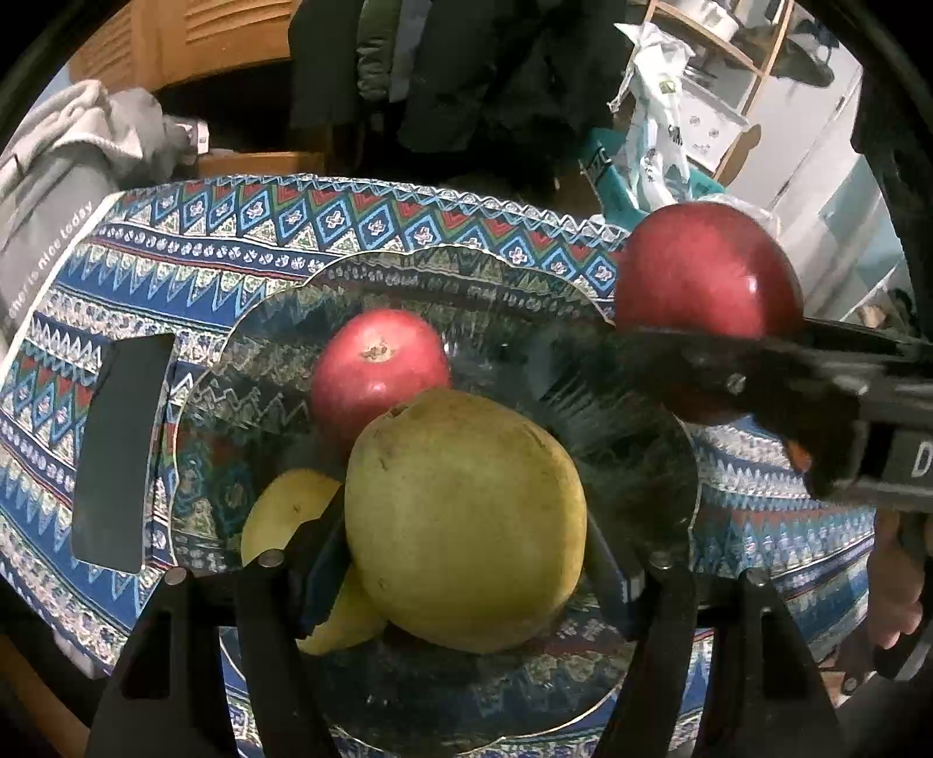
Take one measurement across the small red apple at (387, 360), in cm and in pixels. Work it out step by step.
Actual size: about 6.7 cm
Endpoints: (312, 411), (434, 329)
Apparent size = sqrt((434 - 312)^2 + (411 - 329)^2) = 147 px
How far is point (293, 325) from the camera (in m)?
0.202
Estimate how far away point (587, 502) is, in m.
0.091
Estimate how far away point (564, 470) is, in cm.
8.4
